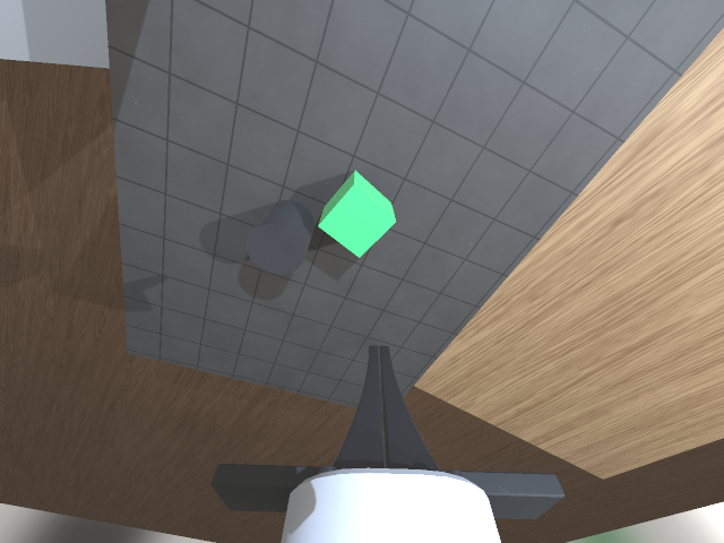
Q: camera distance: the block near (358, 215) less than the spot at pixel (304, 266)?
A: yes
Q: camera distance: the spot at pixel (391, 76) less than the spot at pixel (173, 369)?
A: yes
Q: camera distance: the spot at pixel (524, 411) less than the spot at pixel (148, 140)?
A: no
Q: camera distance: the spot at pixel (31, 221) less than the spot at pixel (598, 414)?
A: no
